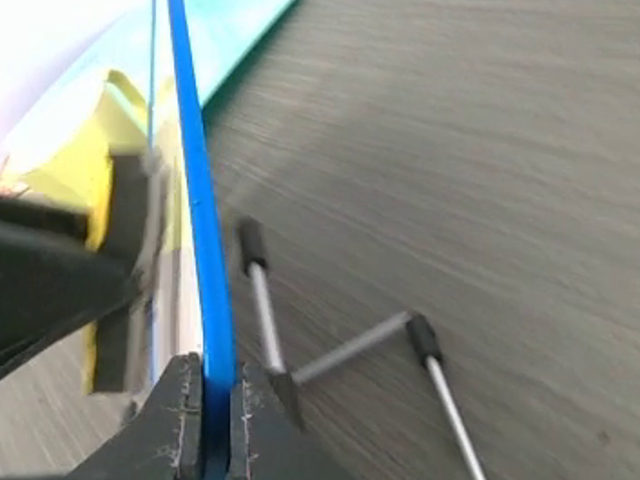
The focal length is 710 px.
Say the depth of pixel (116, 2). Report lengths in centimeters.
approx. 81.6 centimeters
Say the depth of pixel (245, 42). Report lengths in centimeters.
approx. 59.3 centimeters
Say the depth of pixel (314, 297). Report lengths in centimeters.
approx. 38.4 centimeters
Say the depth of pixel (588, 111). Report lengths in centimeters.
approx. 36.1 centimeters
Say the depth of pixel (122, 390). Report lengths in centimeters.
approx. 20.1 centimeters
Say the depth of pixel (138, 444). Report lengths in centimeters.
approx. 9.6 centimeters
